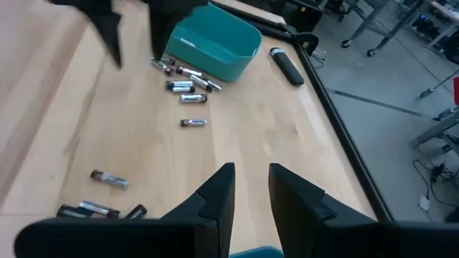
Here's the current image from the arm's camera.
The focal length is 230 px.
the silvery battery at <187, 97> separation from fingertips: 32 centimeters
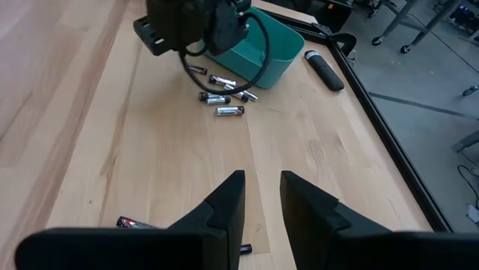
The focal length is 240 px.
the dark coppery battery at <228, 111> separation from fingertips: 30 centimeters
